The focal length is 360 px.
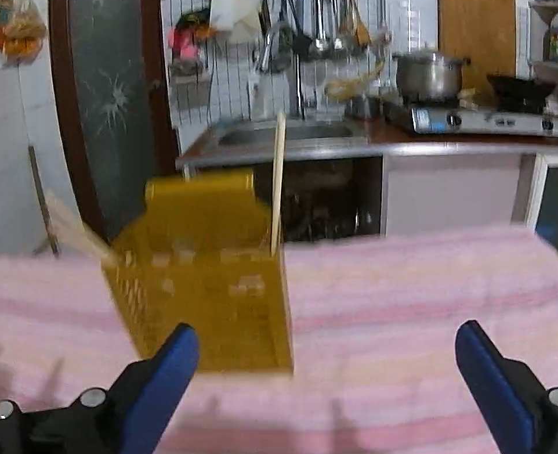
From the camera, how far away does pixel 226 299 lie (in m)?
0.279

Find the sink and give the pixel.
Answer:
[289, 134]

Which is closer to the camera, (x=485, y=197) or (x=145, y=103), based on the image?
(x=485, y=197)

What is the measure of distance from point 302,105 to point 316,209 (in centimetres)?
42.8

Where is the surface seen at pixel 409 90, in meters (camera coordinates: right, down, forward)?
(0.443, -0.475, 1.117)

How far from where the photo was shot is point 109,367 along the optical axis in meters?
0.324

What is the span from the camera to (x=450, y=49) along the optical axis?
4.342ft

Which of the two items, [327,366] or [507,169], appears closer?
[327,366]

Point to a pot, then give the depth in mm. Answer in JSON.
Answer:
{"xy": [428, 76], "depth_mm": 1050}

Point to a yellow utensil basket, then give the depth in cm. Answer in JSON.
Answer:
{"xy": [208, 302], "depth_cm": 28.1}

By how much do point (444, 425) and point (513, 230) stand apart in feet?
1.204

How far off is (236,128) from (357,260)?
1014mm

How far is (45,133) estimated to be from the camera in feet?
5.066

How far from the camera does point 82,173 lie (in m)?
1.657

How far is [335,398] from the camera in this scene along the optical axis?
0.276 m

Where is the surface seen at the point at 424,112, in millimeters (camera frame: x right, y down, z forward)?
(453, -363, 1022)

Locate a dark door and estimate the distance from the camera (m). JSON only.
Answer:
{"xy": [112, 76], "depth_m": 1.447}

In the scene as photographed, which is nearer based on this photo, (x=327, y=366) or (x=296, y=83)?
(x=327, y=366)

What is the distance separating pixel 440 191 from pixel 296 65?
2.442 feet

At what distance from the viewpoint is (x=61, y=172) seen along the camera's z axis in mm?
1641

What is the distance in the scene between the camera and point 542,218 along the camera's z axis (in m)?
1.104
